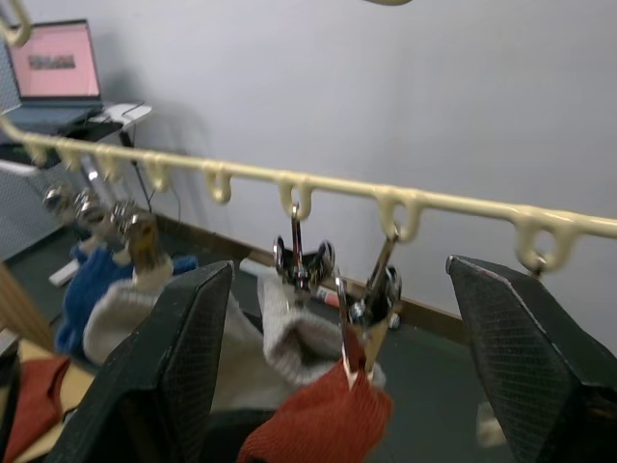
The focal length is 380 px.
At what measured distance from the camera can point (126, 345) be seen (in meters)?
0.068

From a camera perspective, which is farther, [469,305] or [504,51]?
[504,51]

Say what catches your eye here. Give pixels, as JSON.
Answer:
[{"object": "hanger clip", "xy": [372, 300]}]

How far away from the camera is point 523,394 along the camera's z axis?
0.070m

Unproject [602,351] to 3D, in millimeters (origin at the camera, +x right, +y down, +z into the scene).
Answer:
(49, 21, 63)

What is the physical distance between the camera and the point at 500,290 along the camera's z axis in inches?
3.11

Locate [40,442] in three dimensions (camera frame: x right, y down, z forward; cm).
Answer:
(-24.8, 19.4, 34.1)

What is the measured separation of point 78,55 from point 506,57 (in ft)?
3.667

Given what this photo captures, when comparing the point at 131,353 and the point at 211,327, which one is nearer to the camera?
the point at 131,353

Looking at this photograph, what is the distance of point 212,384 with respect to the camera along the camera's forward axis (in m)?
0.085

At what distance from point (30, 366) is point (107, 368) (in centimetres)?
44.1

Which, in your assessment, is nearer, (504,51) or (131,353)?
(131,353)

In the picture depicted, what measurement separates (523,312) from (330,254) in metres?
0.131

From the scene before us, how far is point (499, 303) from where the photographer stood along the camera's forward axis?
79 mm

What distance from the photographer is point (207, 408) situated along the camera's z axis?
0.082 m

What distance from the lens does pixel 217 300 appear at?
0.092m

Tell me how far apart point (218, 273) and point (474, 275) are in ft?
0.212

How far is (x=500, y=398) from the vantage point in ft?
0.253
